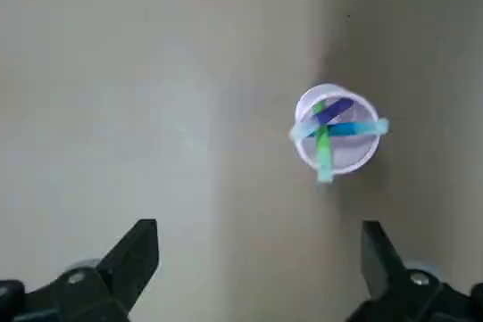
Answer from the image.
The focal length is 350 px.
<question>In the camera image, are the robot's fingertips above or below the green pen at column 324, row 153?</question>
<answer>Below</answer>
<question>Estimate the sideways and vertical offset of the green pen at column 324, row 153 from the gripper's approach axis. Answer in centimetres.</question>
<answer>Right 5.3 cm / down 2.2 cm</answer>
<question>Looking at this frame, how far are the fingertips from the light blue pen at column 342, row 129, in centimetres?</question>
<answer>Roughly 24.2 cm</answer>
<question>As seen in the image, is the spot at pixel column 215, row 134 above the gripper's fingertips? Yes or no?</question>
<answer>Yes</answer>
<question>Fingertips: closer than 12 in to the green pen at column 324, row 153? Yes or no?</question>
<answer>Yes</answer>
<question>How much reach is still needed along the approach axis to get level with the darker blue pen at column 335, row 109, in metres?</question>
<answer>Roughly 0.263 m</answer>
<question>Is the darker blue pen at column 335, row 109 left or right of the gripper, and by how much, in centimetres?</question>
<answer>Right 6.9 cm</answer>
